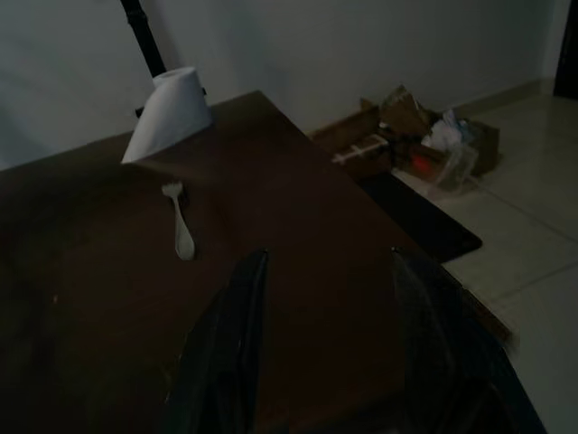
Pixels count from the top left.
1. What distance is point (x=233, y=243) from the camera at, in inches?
About 12.2 inches.
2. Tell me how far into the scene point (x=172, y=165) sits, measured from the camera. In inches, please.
About 19.9 inches.
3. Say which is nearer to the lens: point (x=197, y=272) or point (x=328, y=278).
Point (x=328, y=278).
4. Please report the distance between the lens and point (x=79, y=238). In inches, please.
About 15.1 inches.
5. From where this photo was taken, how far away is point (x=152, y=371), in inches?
About 8.6 inches.
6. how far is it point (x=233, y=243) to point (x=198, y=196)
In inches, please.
About 4.4 inches.
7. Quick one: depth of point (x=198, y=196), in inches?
About 15.8 inches.
